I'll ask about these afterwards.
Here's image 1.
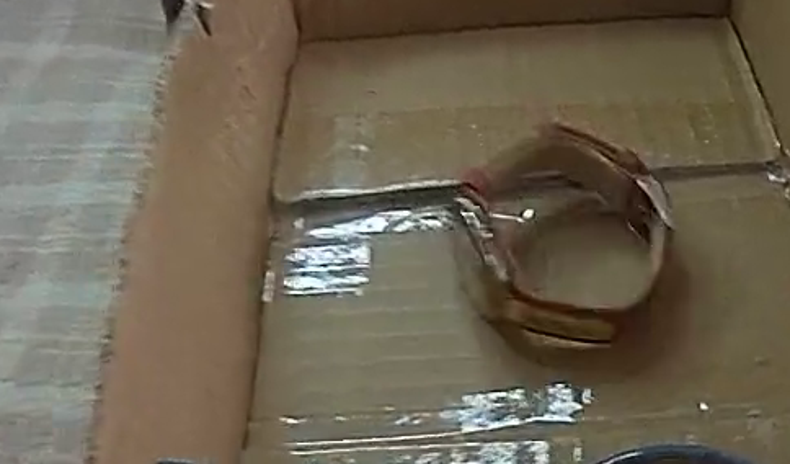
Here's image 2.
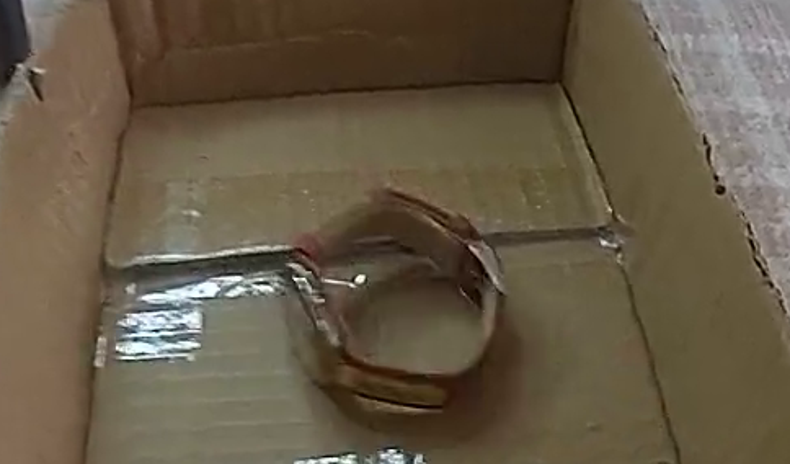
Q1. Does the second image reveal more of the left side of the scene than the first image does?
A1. No

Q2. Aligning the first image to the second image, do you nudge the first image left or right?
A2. Left

